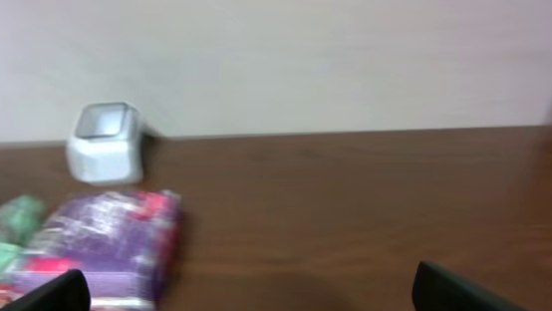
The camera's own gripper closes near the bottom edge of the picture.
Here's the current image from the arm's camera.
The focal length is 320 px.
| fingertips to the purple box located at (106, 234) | 22.9 centimeters |
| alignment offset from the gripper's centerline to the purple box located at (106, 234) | left: 12.4 centimeters and down: 9.4 centimeters |
